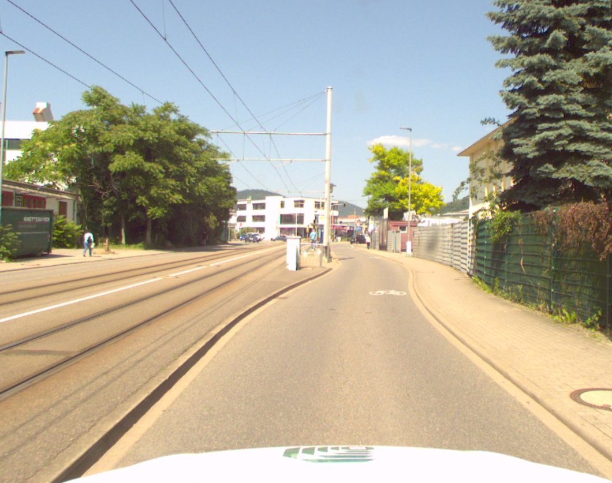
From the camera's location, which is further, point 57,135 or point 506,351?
point 57,135

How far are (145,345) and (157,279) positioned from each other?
9.92m

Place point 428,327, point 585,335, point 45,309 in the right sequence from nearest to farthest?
point 585,335, point 428,327, point 45,309

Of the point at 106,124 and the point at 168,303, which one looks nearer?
the point at 168,303

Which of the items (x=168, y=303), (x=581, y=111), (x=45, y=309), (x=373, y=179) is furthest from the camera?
(x=373, y=179)

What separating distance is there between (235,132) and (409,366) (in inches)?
1125

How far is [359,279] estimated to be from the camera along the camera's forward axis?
1926cm

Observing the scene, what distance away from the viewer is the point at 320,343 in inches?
307

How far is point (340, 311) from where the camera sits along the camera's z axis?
10950 millimetres

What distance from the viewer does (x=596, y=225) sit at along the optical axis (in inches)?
324

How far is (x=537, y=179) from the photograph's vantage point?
1514cm

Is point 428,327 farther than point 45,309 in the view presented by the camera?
No

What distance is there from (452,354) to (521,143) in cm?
967

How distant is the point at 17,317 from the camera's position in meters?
8.90

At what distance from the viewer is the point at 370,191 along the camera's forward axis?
235ft

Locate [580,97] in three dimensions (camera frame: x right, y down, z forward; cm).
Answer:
(714, -369, 1424)

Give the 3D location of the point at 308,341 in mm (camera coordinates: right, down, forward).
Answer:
(47, 1408, 7986)

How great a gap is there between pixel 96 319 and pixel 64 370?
11.3 ft

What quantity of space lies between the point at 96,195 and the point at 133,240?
5012 mm

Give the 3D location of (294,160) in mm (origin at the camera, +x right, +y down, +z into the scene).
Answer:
(-637, -4710, 33053)

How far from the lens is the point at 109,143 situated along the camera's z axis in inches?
1644

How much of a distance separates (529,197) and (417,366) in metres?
10.8

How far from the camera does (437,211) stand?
71730 mm
